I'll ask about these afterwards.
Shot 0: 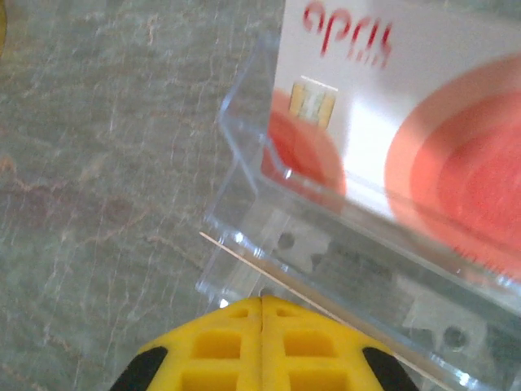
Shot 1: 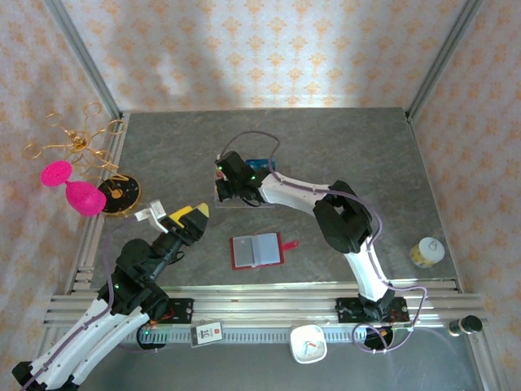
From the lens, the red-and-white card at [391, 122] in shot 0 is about 6.4 cm away.
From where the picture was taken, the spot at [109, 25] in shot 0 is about 22.8 cm away.
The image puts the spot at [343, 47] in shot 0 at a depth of 6.2 cm.
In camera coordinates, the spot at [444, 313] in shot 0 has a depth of 13.6 cm.
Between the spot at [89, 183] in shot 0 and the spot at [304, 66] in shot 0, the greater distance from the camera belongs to the spot at [89, 183] in shot 0.
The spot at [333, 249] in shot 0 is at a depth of 15.5 cm.
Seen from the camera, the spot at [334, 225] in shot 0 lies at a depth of 15.8 cm.
